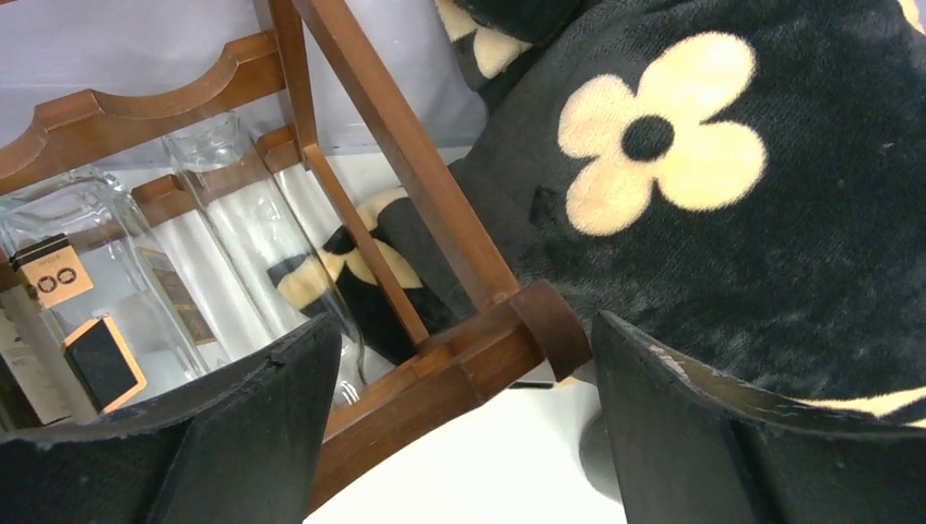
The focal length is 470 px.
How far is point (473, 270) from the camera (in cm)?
16.2
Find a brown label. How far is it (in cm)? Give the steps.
Location: (46, 264)
Opposite edges: (36, 245), (66, 300)
Size in the image = √((66 - 36)² + (300 - 245)²) = 63 px
True size ≈ 3.5 cm
Depth = focal length × true size / size in the image = 470 × 3.5 / 63 = 26.1 cm
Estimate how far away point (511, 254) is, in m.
0.297
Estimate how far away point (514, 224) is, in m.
0.297
